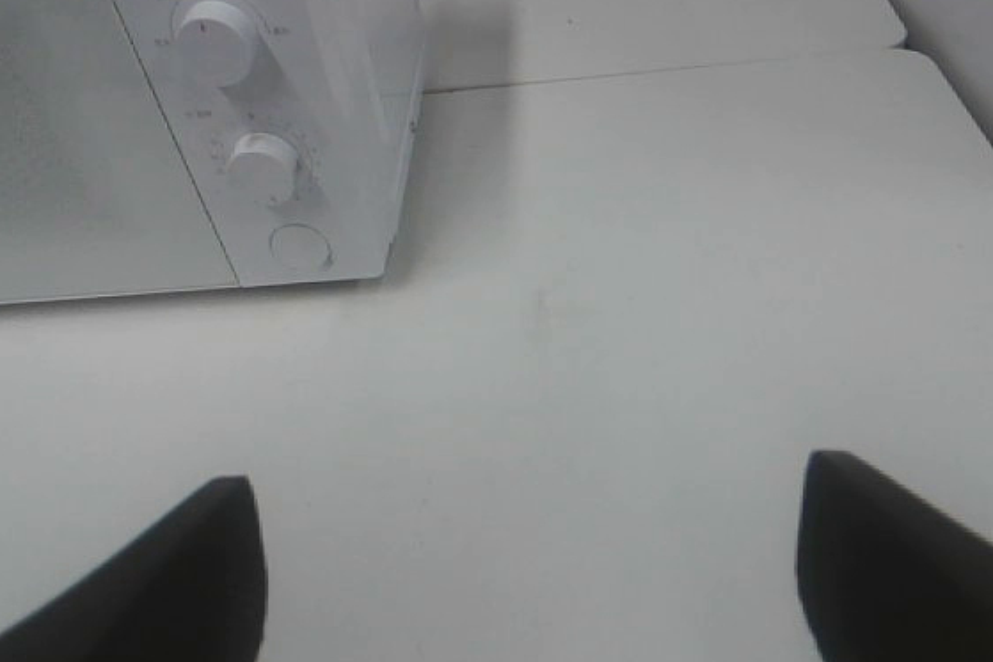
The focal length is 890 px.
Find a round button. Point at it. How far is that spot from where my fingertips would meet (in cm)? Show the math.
Where the fingertips would meet: pixel (512, 526), depth ≈ 12.0 cm
Round button: pixel (215, 31), depth ≈ 41.6 cm
Forward = object depth - fingertip depth = 41.6 - 12.0 = 29.6 cm
Right of the fingertips ≈ -13.8 cm
Down from the fingertips ≈ -15.5 cm
Distance = sqrt(forward^2 + right^2 + down^2) = sqrt(29.6^2 + (-13.8)^2 + (-15.5)^2) = 36.2 cm
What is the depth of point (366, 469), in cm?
46.3
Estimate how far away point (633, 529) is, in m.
0.426
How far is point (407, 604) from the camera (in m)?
0.407
